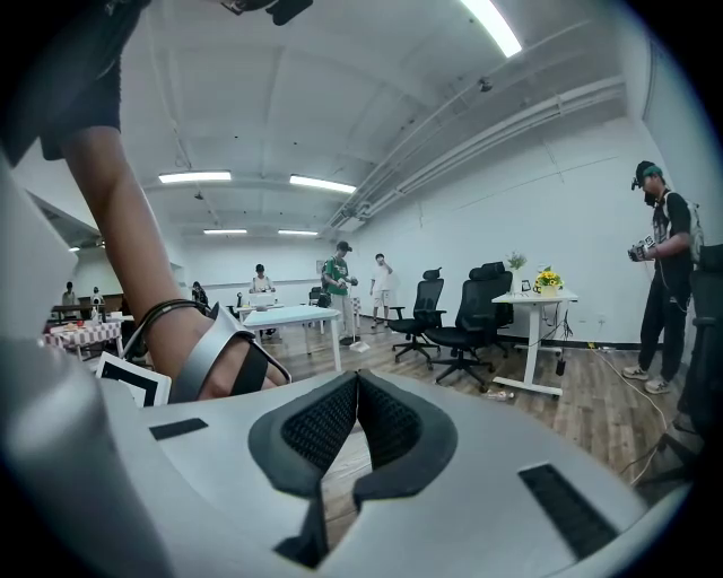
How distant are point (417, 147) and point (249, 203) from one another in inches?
161.57

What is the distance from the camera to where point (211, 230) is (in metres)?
3.56

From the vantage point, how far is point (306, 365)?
2050mm

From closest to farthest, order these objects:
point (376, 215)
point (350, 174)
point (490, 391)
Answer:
point (490, 391), point (350, 174), point (376, 215)

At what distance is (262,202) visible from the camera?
3.82 m

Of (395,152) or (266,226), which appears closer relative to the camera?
(395,152)

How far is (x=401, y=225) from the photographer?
3.68 metres

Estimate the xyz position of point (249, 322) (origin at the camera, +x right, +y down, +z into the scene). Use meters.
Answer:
(-0.866, 0.275, 1.187)

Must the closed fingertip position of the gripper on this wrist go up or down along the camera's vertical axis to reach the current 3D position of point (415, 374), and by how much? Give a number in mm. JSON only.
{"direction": "down", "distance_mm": 843}

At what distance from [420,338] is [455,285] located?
1069 mm

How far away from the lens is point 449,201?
262.2 cm

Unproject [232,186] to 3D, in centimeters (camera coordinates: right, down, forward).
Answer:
(-263.6, -207.7, 273.6)

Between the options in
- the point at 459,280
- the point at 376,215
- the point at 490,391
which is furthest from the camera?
the point at 376,215

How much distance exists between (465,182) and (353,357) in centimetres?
326.6

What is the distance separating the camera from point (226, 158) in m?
2.25

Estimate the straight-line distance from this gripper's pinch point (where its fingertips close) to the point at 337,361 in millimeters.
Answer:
1583

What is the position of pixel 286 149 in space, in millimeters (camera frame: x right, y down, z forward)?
(-1345, -2524, 2482)

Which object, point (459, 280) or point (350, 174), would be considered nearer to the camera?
point (459, 280)

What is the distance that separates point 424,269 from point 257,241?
5.11 m

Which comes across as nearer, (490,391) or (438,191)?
(490,391)

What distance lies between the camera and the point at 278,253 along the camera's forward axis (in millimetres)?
5367

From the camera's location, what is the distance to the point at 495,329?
4.164ft

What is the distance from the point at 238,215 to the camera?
4.11 metres

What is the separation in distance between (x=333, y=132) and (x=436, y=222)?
7.987ft

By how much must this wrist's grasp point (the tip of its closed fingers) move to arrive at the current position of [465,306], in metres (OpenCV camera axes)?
(1.145, 0.154, 1.551)

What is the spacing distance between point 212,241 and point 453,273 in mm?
6566

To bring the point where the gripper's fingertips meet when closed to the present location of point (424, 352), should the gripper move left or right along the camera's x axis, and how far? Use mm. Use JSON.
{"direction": "right", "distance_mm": 761}
